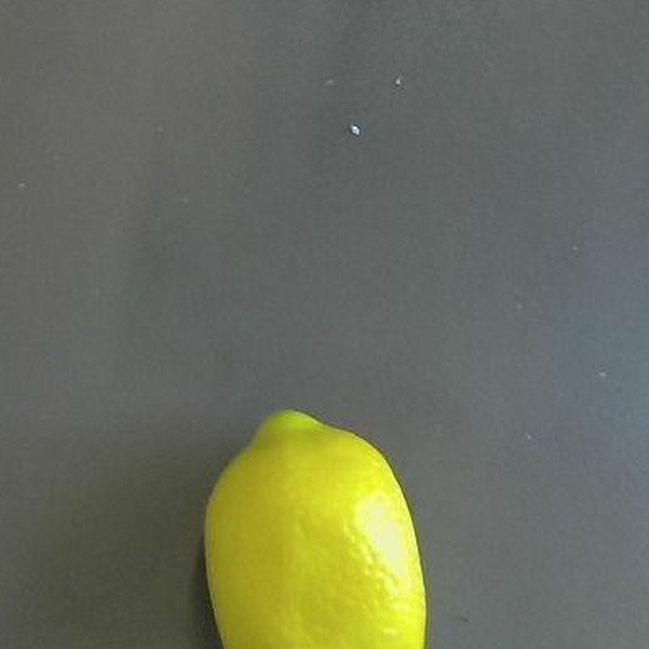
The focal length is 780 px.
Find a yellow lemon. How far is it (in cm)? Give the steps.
Pixel: (311, 547)
Endpoints: (206, 530), (412, 530)
Apparent span = 412 - 206 = 206 px
Actual span ~ 5.7 cm
Distance from the camera = focal length * actual span / apparent span = 780 * 5.7 / 206 = 21.6 cm
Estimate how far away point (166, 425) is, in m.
0.264
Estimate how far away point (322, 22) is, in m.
0.279
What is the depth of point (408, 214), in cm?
27.4
